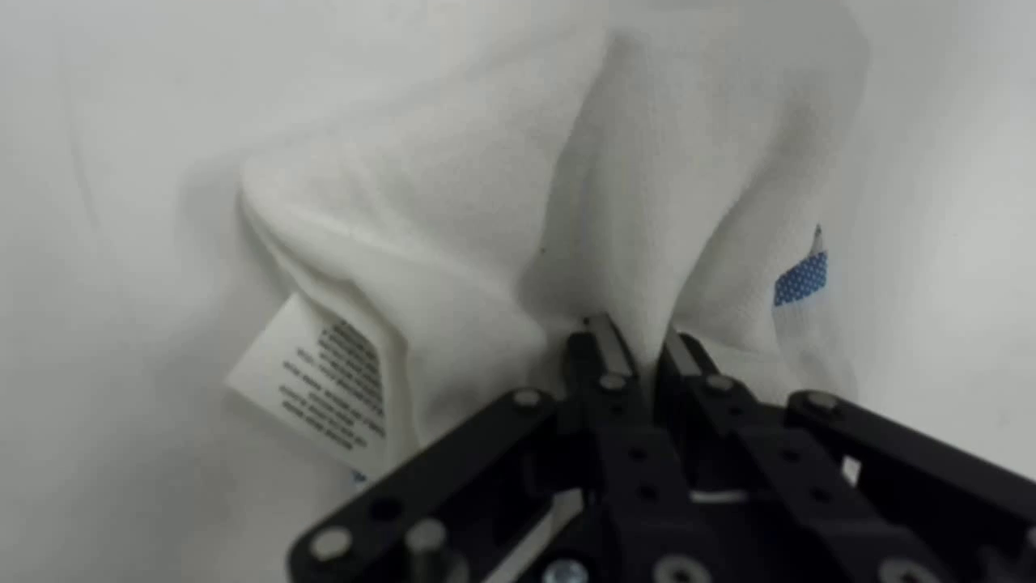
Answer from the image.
Input: Toward which side of the frame must the cloth @ column 580, row 179 be moved to get to the white tag? Say left or right.
Output: left
Input: Would a 0.06 m gap between the fingers be too small for the white tag? Return a boolean.
Output: false
Input: Up or down in the image: which way must the white tag move to reach the cloth @ column 580, row 179?
Output: up
